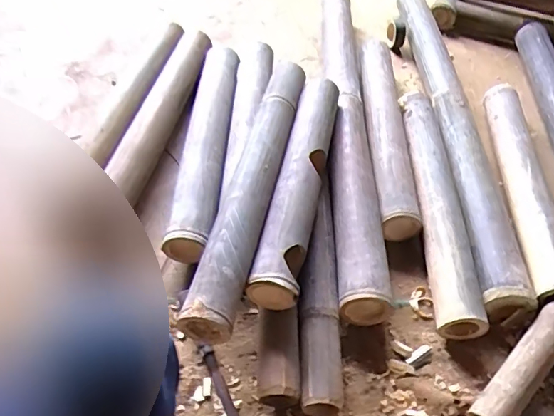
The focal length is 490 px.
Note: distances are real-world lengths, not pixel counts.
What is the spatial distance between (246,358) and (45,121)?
74.3 centimetres

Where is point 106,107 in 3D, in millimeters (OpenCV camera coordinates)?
(-357, -211, 1019)

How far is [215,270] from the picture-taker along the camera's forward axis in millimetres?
641

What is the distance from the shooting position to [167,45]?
1006 mm

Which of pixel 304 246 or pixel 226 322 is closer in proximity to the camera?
pixel 226 322

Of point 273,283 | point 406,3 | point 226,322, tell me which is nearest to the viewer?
point 226,322

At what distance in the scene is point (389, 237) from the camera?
0.85 meters

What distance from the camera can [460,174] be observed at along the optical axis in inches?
35.31

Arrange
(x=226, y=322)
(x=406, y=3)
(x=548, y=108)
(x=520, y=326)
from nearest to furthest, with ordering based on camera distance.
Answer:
(x=226, y=322) < (x=520, y=326) < (x=548, y=108) < (x=406, y=3)

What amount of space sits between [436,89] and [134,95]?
0.66 m

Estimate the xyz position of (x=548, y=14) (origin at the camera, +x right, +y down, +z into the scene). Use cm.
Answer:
(73.4, -52.2, 131.5)

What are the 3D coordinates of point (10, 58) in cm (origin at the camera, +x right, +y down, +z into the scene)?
(-63.1, -35.3, 115.1)

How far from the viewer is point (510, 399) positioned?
0.65m

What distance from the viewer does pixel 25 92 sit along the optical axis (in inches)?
44.12

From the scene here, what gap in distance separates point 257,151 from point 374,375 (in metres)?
0.40

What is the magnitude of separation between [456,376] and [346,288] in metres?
0.21

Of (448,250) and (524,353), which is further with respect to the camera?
(448,250)

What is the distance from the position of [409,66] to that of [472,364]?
2.526 feet

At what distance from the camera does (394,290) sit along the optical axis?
0.82m

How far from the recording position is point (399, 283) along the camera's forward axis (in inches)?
32.49

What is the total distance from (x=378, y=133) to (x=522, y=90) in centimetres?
48.9

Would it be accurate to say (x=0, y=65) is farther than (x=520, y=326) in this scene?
Yes

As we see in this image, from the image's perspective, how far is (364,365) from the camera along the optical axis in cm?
72.5
